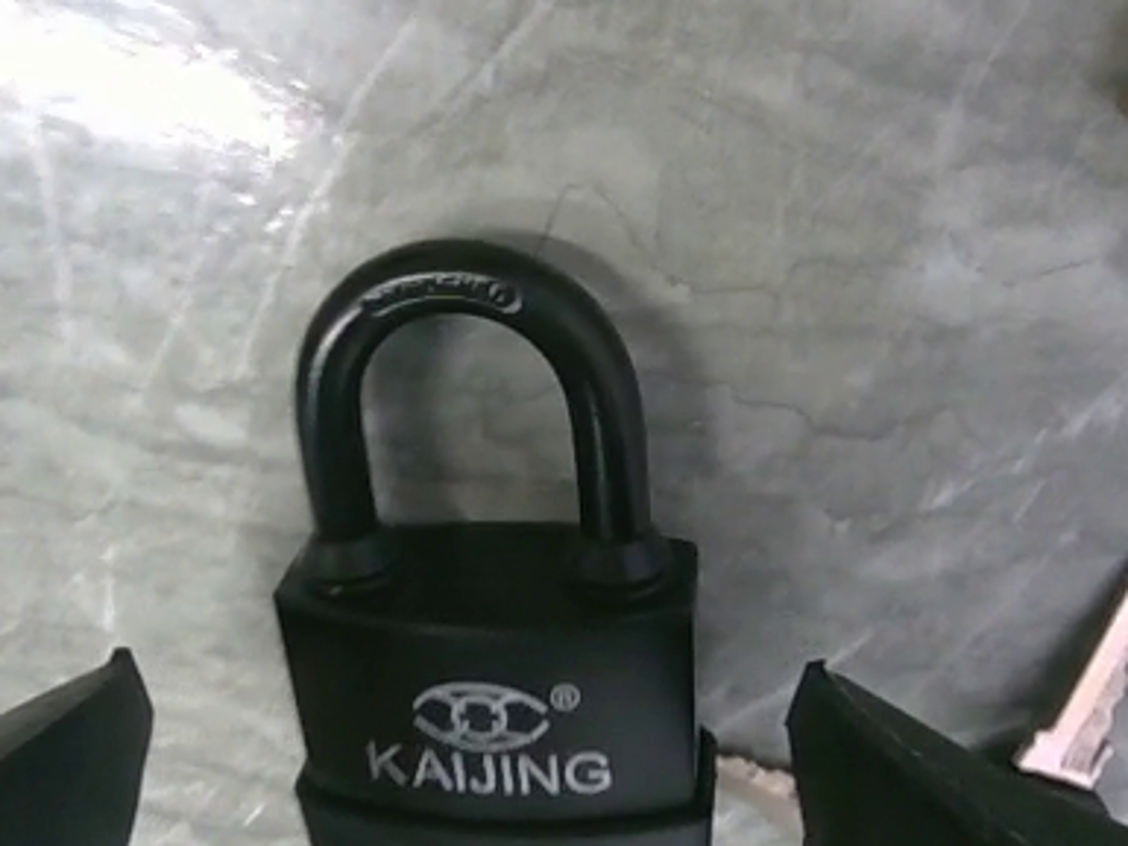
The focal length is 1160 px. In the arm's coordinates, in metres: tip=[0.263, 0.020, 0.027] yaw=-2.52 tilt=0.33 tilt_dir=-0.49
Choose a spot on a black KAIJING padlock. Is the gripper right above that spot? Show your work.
Black KAIJING padlock: at (487, 704)
Going straight down, the gripper lands at: (463, 692)
Offset right in the image ~ 0.005 m
Offset up in the image ~ 0.005 m
Image right, in the arm's axes = (cos(yaw), sin(yaw)) = (cos(-2.52), sin(-2.52)) = (-0.813, -0.582)
Image up, in the arm's axes = (-sin(yaw), cos(yaw)) = (0.582, -0.813)
Move = offset right * image right + offset up * image up = 0.005 * (-0.813, -0.582) + 0.005 * (0.582, -0.813) = (-0.001, -0.007) m
Goal = tip + move = (0.263, 0.020) + (-0.001, -0.007) = (0.262, 0.013) m
Distance to move = sqrt((-0.001)**2 + (-0.007)**2) = 0.007 m
Lined up (within 0.02 m)? 0.007 < 0.02, so yes
